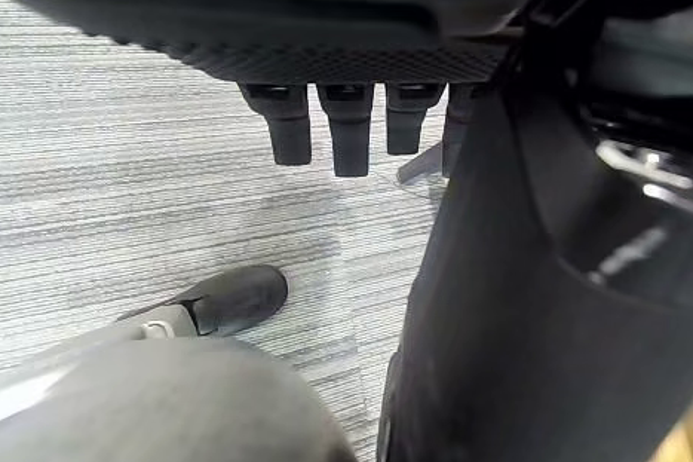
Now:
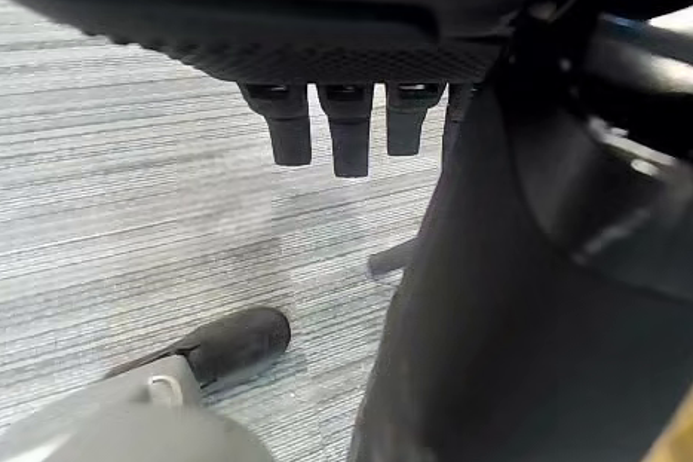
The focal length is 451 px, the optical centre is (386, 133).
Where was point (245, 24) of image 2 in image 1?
on the gripper
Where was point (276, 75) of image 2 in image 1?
on the gripper
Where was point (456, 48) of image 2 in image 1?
on the gripper
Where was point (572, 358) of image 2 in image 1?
on the gripper
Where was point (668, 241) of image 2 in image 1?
on the gripper
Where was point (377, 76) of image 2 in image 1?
on the gripper
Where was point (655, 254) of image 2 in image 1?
on the gripper
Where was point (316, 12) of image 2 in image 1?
on the gripper
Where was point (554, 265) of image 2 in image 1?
on the gripper
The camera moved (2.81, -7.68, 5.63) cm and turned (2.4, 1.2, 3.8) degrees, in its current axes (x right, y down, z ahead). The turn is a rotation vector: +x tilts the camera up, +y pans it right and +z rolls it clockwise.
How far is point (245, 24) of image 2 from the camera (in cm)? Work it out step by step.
Match in image 1: it moves with the camera, so can't triangulate
Estimated depth ~ 6.3 cm
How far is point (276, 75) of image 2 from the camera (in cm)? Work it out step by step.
Match in image 1: it moves with the camera, so can't triangulate
Estimated depth ~ 9.2 cm
